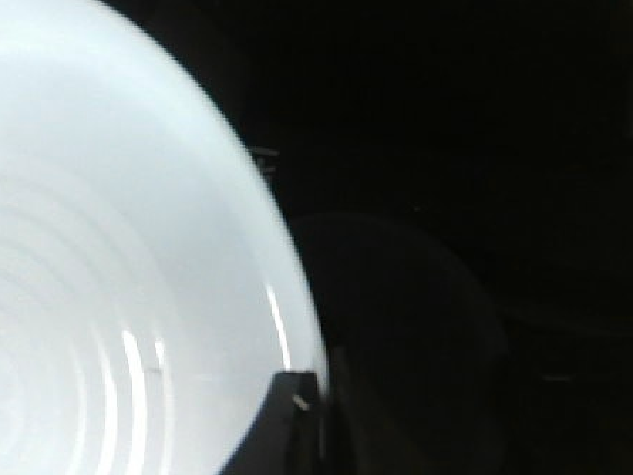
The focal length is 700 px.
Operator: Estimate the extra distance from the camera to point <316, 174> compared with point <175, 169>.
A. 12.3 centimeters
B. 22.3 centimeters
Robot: A
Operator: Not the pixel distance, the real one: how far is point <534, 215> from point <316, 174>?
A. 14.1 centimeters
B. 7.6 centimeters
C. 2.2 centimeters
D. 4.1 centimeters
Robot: B
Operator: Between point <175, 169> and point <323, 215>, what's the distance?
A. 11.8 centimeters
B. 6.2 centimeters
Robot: A
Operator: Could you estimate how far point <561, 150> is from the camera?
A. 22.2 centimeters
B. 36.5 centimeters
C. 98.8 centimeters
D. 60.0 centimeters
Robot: A
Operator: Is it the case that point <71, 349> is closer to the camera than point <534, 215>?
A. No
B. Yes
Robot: B
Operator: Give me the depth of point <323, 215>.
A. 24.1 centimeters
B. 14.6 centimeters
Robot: A
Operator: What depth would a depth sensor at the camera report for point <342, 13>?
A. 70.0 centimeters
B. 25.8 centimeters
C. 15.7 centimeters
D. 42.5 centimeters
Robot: B
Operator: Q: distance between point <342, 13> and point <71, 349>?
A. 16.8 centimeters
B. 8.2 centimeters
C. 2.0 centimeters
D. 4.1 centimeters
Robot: A
